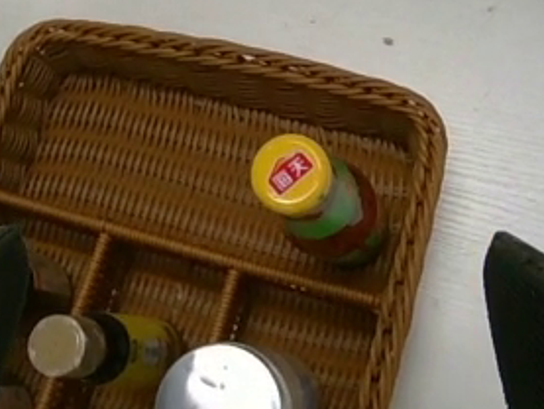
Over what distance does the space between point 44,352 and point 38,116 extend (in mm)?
231

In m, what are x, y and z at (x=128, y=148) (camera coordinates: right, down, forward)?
(-0.099, -0.039, 0.536)

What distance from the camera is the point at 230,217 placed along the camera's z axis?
0.514m

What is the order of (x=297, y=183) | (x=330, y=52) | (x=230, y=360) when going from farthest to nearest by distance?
1. (x=330, y=52)
2. (x=230, y=360)
3. (x=297, y=183)

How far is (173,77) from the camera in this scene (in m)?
0.517

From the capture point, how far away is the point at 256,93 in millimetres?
501

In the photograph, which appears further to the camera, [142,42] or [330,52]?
[330,52]

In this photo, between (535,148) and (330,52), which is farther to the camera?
(330,52)

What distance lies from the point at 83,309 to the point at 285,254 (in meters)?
0.131

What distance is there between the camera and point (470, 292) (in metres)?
0.485

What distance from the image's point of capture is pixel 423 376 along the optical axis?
480 millimetres

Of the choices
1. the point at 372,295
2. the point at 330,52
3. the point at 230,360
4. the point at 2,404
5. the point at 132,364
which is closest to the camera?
the point at 230,360

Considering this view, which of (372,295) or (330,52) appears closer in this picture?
(372,295)

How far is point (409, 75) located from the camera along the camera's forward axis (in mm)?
521

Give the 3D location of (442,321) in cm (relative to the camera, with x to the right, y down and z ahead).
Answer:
(10.7, 7.3, 48.4)

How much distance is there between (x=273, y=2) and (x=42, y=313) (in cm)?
26.5

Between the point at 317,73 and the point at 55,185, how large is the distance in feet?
0.665

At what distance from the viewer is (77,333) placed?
1.169ft

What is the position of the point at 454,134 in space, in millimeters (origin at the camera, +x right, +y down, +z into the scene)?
(121, -47, 507)

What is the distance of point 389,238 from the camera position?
48.7 cm

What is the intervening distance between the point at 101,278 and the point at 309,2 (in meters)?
0.240

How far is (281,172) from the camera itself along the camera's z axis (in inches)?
12.37

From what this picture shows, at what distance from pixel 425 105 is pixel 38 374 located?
0.302 meters
